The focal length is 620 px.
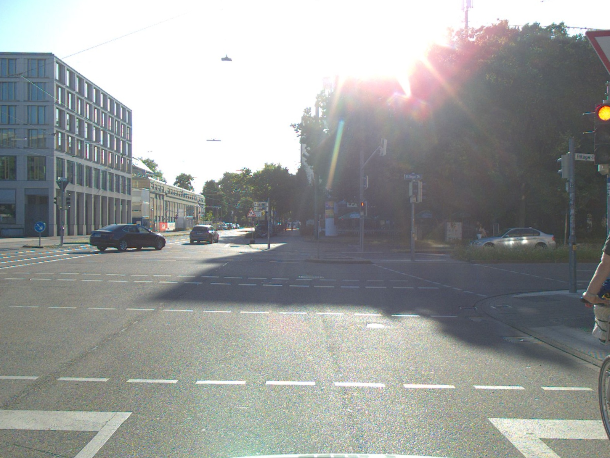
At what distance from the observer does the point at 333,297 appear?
14.0 metres

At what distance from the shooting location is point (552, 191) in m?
41.5

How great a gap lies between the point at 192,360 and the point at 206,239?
143 ft

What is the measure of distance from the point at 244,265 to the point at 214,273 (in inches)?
134

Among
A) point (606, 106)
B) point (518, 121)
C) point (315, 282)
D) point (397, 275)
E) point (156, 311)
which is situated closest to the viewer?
point (606, 106)

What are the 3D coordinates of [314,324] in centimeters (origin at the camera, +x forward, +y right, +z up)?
(991, 15, -147)

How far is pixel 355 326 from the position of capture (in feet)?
32.3

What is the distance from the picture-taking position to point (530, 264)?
75.8 feet

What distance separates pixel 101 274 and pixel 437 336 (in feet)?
39.2

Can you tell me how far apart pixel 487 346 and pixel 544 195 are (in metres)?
36.8

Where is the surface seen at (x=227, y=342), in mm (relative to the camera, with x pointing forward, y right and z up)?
(8395, -1055, -1475)

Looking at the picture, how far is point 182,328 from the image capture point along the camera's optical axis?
9520mm

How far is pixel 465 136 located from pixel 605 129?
34.0 m

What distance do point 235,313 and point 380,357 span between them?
4.26 m

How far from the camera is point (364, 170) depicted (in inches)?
1754

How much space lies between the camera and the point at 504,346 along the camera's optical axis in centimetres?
840

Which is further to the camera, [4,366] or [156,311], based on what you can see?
[156,311]

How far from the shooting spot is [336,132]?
48.8 m

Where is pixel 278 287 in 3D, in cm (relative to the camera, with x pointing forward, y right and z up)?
(1592, -68, -143)

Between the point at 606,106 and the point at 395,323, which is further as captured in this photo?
the point at 395,323

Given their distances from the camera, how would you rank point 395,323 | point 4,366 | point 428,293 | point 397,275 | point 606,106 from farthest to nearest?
point 397,275
point 428,293
point 395,323
point 606,106
point 4,366

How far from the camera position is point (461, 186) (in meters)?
45.7
